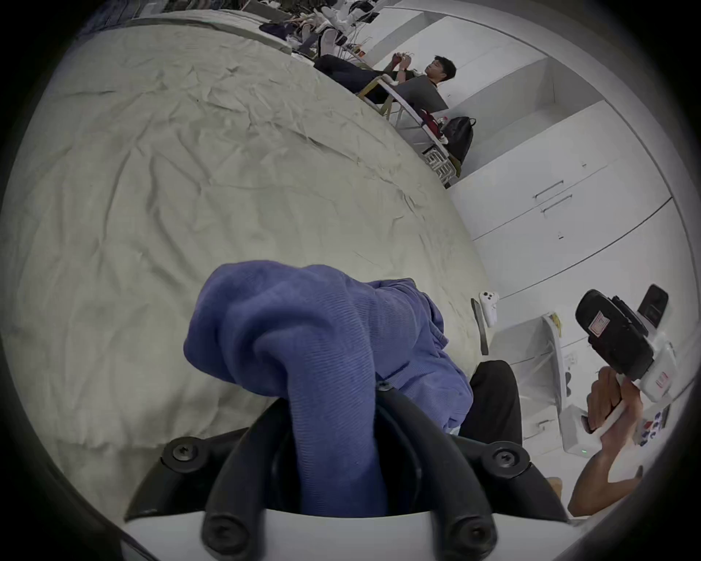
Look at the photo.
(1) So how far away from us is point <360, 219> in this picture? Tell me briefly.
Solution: Roughly 10.7 inches.
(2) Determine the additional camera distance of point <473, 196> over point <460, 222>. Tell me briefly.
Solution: Point <473, 196> is 12.2 inches farther back.
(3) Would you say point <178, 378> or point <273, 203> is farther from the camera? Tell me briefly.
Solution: Point <273, 203> is deeper.
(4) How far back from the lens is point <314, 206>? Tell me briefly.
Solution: 8.6 inches or so.
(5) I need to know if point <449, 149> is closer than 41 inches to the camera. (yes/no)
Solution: No.
